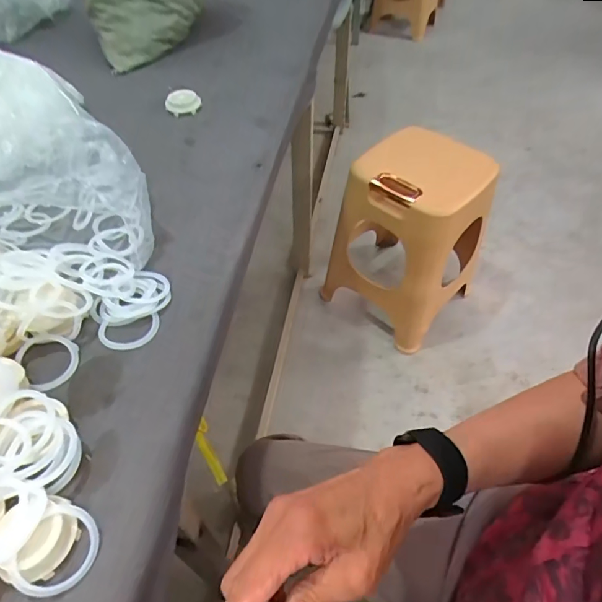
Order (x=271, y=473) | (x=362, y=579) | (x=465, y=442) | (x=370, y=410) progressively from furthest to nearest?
1. (x=370, y=410)
2. (x=271, y=473)
3. (x=465, y=442)
4. (x=362, y=579)

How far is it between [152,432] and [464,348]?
43.60 inches

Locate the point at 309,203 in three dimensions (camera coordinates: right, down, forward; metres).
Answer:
(0.025, -0.290, 1.330)

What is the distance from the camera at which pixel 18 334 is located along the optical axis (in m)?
0.43

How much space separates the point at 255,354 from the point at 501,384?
68.6 cm

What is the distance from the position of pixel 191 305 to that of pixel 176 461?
0.542 ft

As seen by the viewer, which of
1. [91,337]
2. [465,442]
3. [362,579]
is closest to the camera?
[362,579]

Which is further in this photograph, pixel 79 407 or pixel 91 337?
pixel 91 337

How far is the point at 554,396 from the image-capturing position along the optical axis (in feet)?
1.19

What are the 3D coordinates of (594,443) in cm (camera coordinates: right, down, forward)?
(22.6, 11.0, 34.5)

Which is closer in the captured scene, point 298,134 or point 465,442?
point 465,442

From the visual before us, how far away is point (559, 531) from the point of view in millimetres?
279

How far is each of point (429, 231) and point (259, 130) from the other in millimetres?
525

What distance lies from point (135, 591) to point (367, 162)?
0.97 m

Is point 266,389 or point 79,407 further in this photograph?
point 266,389

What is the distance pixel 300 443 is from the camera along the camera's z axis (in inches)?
23.55

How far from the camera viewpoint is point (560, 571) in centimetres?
25.7

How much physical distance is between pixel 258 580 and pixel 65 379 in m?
0.28

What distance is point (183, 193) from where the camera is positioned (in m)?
0.61

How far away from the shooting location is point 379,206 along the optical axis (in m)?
1.06

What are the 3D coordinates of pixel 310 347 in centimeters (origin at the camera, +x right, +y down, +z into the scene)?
(2.9, 13.8, 133.6)

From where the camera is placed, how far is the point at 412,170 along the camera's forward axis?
995 mm

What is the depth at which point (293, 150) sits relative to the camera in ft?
3.79
